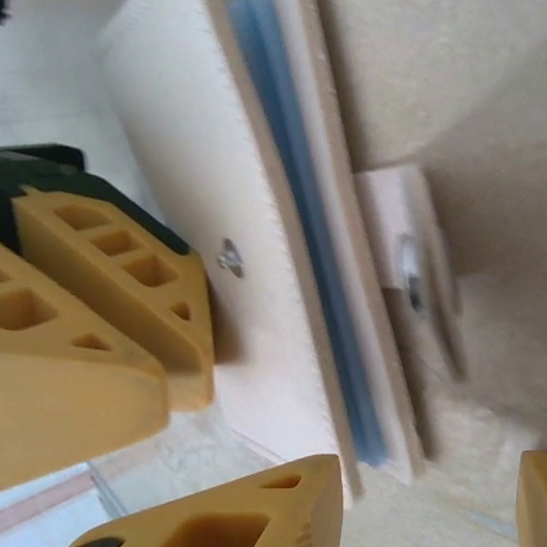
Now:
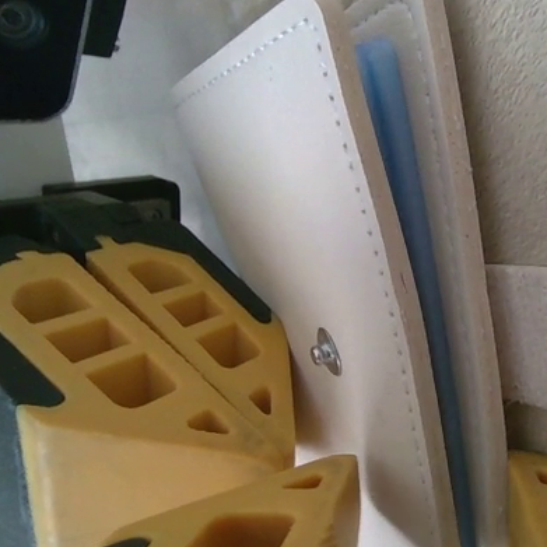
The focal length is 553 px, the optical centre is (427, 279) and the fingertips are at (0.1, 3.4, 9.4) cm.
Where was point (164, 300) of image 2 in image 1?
[88, 235]
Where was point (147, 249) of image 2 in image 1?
[69, 196]
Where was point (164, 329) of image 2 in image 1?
[91, 257]
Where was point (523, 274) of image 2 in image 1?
[380, 177]
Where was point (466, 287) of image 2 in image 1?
[334, 187]
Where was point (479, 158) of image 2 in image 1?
[344, 85]
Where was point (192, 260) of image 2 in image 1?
[112, 206]
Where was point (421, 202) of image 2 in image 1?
[299, 121]
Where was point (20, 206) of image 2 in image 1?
out of view
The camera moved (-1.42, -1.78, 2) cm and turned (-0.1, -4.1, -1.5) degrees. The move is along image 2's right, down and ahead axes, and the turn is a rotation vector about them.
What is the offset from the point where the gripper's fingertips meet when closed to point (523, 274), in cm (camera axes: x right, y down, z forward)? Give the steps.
In image 1: (380, 177)
Lens distortion: small
Without the rotation = (380, 177) rotated by (0.1, 4.1, 1.5) degrees = (422, 176)
Disparity in x = 422 − 523 = -101 px
Pixels from centre = 422 − 427 = -5 px
Depth = (focal length × move right − pixels from centre × move ahead) ÷ disparity = (553 × (-1.42) − (-5) × 2) ÷ (-101) = (-785.26 − (-10)) ÷ (-101) = -775.26 ÷ (-101) = 7.7 cm
Right of the camera = (x − centre x) × depth ÷ focal length = (523 − 427) × 7.7 ÷ 553 = 1.3 cm
Down from the camera = (y − centre y) × depth ÷ focal length = (274 − 279) × 7.7 ÷ 553 = -0.1 cm
Offset = (right, down, depth) − fingertips = (1.3, -0.1, 7.7) − (0.1, 3.4, 9.4) = (1.2, -3.5, -1.7) cm
If I closed now, would that point be between the fingertips? no
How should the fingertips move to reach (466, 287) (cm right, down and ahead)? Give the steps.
In image 1: (334, 187)
Lens distortion: small
Without the rotation = (334, 187) rotated by (0.1, 4.1, 1.5) degrees = (377, 185)
Disparity in y = 185 − 287 = -102 px
Pixels from centre = 185 − 279 = -94 px
Depth = (focal length × move down − pixels from centre × move ahead) ÷ disparity = (553 × (-1.78) − (-94) × 2) ÷ (-102) = (-984.34 − (-188)) ÷ (-102) = -796.34 ÷ (-102) = 7.8 cm
Right of the camera = (x − centre x) × depth ÷ focal length = (466 − 427) × 7.8 ÷ 553 = 0.6 cm
Down from the camera = (y − centre y) × depth ÷ focal length = (287 − 279) × 7.8 ÷ 553 = 0.1 cm
Offset = (right, down, depth) − fingertips = (0.6, 0.1, 7.8) − (0.1, 3.4, 9.4) = (0.5, -3.3, -1.6) cm
If I closed now, would that point be between the fingertips? no
